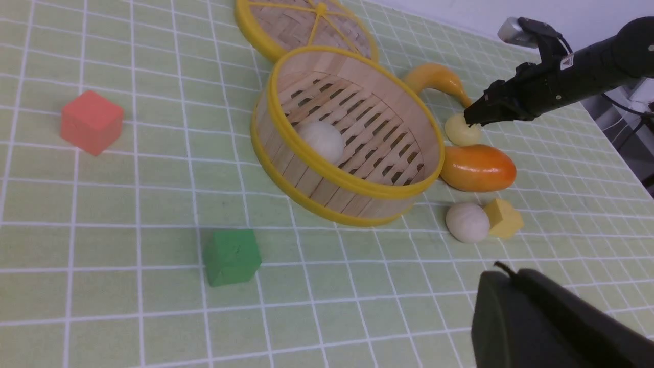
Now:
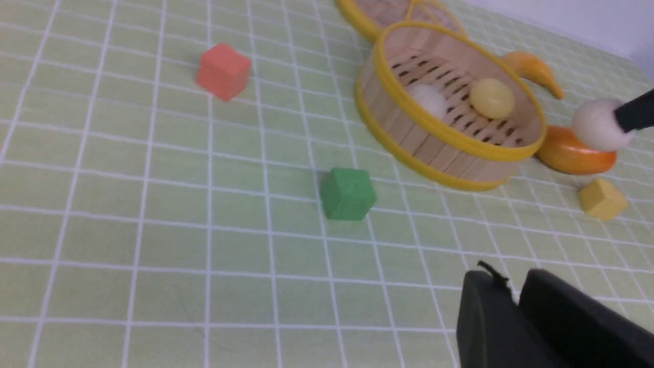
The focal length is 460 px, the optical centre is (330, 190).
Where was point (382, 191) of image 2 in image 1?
[275, 241]
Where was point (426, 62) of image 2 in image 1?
[330, 85]
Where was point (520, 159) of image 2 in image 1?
[417, 193]
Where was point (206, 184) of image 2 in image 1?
[66, 266]
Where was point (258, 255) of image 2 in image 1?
[126, 345]
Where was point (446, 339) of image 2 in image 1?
out of view
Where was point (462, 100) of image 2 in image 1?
[364, 127]
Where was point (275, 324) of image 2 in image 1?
out of view
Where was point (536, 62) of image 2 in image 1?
[445, 73]
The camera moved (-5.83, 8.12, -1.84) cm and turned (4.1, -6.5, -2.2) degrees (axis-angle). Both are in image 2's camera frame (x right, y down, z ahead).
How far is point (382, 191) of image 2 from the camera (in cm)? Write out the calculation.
Same point in image 1: (275, 241)
Lens distortion: small
Corrected for the turn = (275, 241) rotated by (-4.1, 6.5, 2.2) degrees = (325, 273)
Parallax in y = 273 - 191 = 82 px
Pixels from centre = 273 - 190 = 83 px
Depth = (focal length * move down - pixels from centre * move ahead) / parallax = (460 * 8.12 - 83 * (-1.84)) / 82 = (3735.2 - (-152.72)) / 82 = 3887.92 / 82 = 47.4 cm
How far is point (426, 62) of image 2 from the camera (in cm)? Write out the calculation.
Same point in image 1: (330, 85)
Lens distortion: small
Corrected for the turn = (330, 85) rotated by (-4.1, 6.5, 2.2) degrees = (385, 120)
Parallax in y = 120 - 62 = 58 px
Pixels from centre = 120 - 190 = -70 px
Depth = (focal length * move down - pixels from centre * move ahead) / parallax = (460 * 8.12 - (-70) * (-1.84)) / 58 = (3735.2 - 128.8) / 58 = 3606.4 / 58 = 62.2 cm
